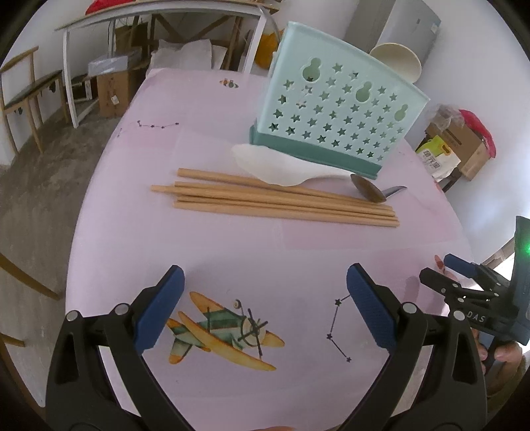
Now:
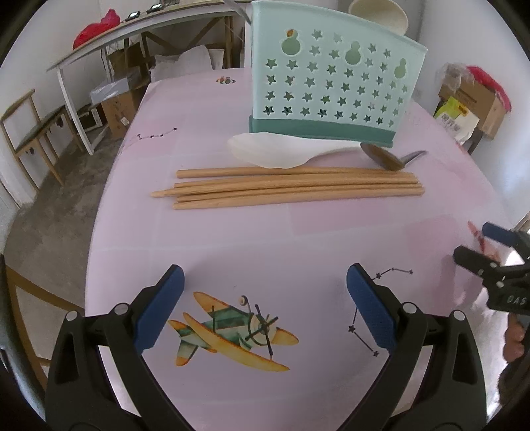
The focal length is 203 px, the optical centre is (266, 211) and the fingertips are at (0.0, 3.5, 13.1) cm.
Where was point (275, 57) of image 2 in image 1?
[294, 80]
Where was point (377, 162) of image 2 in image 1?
[362, 193]
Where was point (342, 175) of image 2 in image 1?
[331, 201]
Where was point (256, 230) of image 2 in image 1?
[252, 240]
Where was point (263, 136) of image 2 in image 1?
[264, 150]
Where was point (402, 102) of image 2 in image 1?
[394, 142]
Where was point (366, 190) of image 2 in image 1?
[350, 217]
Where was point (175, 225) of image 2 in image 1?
[173, 224]
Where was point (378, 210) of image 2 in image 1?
[358, 236]
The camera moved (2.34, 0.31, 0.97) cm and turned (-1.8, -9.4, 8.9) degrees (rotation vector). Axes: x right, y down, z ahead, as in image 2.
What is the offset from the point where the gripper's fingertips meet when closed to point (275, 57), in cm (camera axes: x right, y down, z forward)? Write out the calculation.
Match in image 1: (294, 80)
Lens distortion: noticeable, but triangulation still works here
Corrected for the turn = (294, 80) rotated by (1.8, 9.4, -8.9) degrees = (307, 61)
Shift in x = 307 - 275 = 32 px
Pixels from centre = 307 - 266 = 41 px
Depth = (focal length * move right - pixels from centre * move ahead) / shift = (203 * 2.34 - 41 * 0.97) / 32 = (475.02 - 39.77) / 32 = 435.25 / 32 = 13.6 cm
Right of the camera ~ 0.8 cm
Down from the camera ~ -13.1 cm
From the fingertips = (right, down, depth) - fingertips = (0.8, -13.1, 13.6) - (0.0, 3.5, 13.1) = (0.8, -16.6, 0.5) cm
Between the fingers? no
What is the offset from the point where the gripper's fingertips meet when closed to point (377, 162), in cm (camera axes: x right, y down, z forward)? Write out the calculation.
Match in image 1: (362, 193)
Lens distortion: too large to triangulate
Depth by eye ~ 18.3 cm
Right of the camera ~ 11.5 cm
Down from the camera ~ -5.0 cm
From the fingertips = (right, down, depth) - fingertips = (11.5, -5.0, 18.3) - (0.0, 3.5, 13.1) = (11.5, -8.5, 5.2) cm
Between the fingers? no
